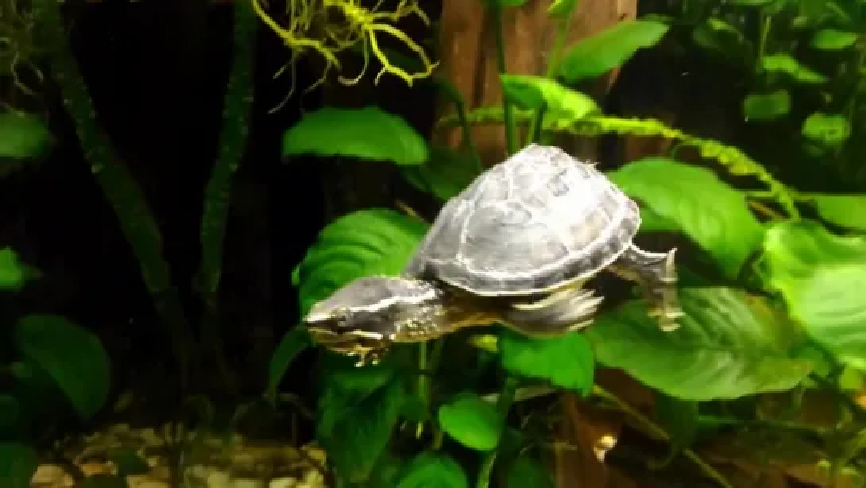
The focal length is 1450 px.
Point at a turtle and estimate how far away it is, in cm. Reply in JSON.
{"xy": [504, 261], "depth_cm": 51.9}
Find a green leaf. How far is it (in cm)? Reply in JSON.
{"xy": [704, 347], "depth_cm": 63.5}
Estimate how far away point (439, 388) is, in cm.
71.4
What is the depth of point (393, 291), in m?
0.506
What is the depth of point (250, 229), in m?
0.857
